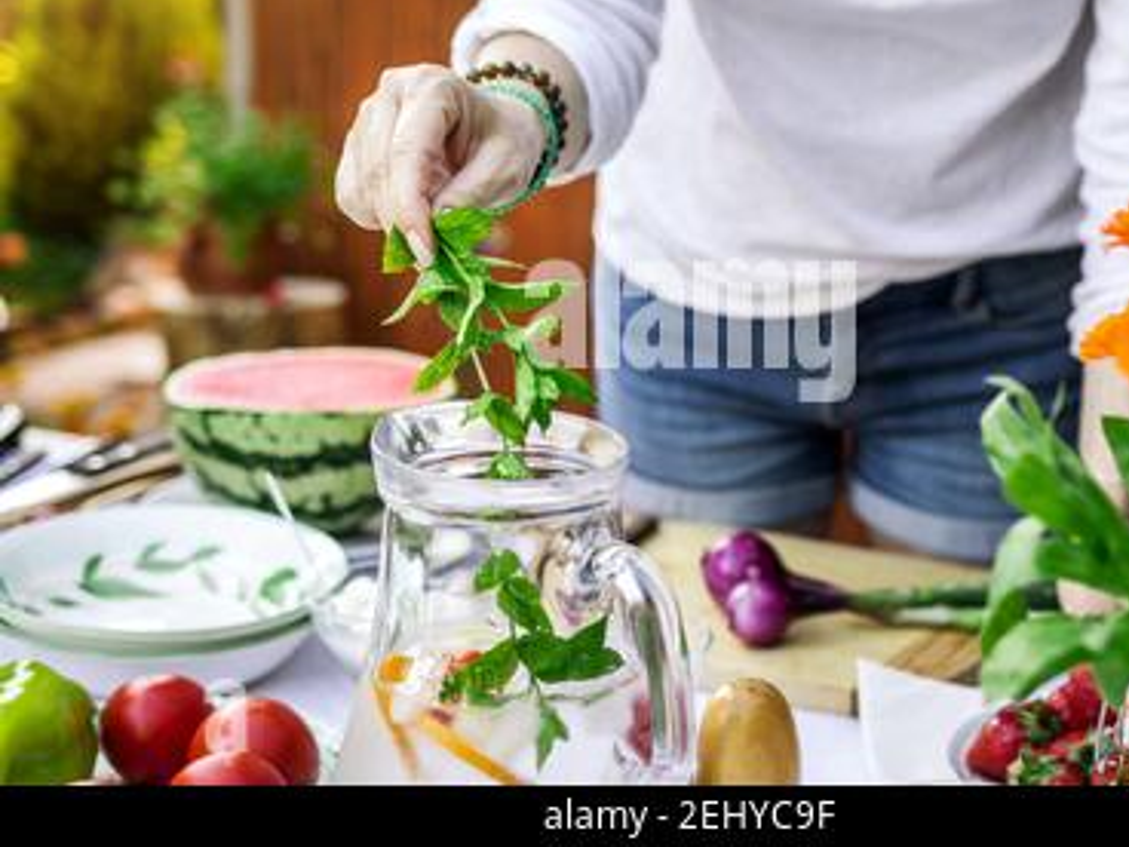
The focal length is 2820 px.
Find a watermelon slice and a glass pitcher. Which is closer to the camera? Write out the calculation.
Watermelon slice: at (292, 425), depth ~ 185.1 cm
Glass pitcher: at (513, 618), depth ~ 121.1 cm
Depths: 121.1 < 185.1
Closer: glass pitcher
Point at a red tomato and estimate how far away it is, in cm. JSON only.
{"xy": [262, 738], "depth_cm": 133.3}
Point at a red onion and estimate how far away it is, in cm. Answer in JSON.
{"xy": [802, 596], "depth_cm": 171.6}
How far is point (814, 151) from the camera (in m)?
1.93
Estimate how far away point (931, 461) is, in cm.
200.7
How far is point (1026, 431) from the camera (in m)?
1.11
